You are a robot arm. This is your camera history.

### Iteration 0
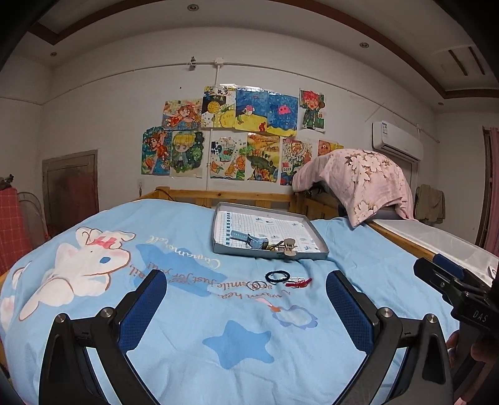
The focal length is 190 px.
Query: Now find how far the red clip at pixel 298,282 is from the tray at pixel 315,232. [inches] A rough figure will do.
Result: The red clip at pixel 298,282 lies at a distance from the tray at pixel 315,232 of about 12 inches.
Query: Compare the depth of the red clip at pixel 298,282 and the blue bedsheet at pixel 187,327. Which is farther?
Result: Comparing how far the red clip at pixel 298,282 and the blue bedsheet at pixel 187,327 are from the camera, the farther is the red clip.

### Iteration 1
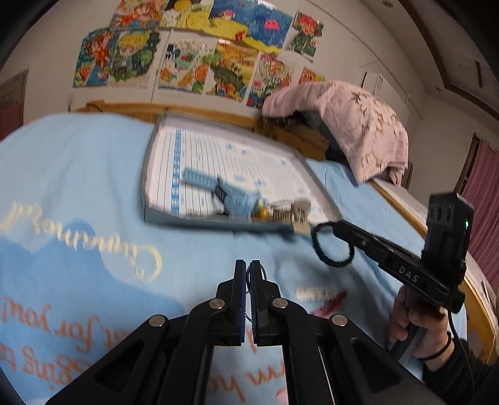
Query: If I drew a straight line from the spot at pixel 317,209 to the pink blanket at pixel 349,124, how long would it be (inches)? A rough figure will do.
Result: The segment joining the spot at pixel 317,209 and the pink blanket at pixel 349,124 has a length of 15 inches.
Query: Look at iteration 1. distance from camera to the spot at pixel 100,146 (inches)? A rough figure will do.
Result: The camera depth at the spot at pixel 100,146 is 8 inches.
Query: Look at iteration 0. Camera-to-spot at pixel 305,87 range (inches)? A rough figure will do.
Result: Measured from the camera, the spot at pixel 305,87 is 50 inches away.
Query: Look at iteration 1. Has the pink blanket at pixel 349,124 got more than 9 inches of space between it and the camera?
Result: yes
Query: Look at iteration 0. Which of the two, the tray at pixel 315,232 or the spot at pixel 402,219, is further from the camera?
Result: Of the pair the tray at pixel 315,232 and the spot at pixel 402,219, the one farther out is the spot at pixel 402,219.
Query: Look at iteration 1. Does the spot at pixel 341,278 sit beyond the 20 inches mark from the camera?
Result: no
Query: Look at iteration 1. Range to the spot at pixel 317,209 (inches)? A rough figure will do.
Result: The spot at pixel 317,209 has a depth from the camera of 15 inches.
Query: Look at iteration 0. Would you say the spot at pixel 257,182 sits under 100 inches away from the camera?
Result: yes
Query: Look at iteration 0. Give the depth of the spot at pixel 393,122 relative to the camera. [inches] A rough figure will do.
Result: The camera depth at the spot at pixel 393,122 is 56 inches.
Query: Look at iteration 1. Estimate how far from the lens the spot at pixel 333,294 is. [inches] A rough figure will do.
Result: Measured from the camera, the spot at pixel 333,294 is 8 inches away.
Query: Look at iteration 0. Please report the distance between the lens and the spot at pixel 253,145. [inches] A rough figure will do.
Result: Seen from the camera, the spot at pixel 253,145 lies at a depth of 54 inches.
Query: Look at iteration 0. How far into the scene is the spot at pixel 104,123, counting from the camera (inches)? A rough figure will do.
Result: The spot at pixel 104,123 lies at roughly 45 inches from the camera.
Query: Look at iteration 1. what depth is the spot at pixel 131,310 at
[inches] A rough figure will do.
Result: The range from the camera to the spot at pixel 131,310 is 5 inches.
